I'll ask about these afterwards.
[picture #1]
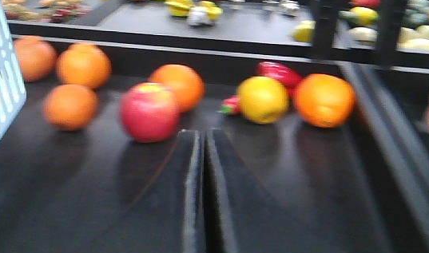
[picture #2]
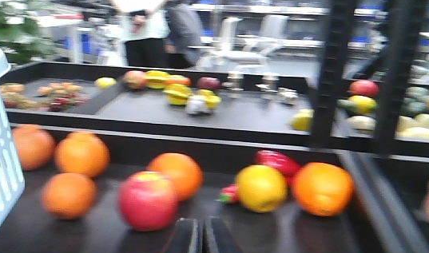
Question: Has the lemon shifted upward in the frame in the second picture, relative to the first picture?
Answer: No

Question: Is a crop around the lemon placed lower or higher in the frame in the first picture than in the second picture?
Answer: Higher

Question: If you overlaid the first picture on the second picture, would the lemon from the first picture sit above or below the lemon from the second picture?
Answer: Above

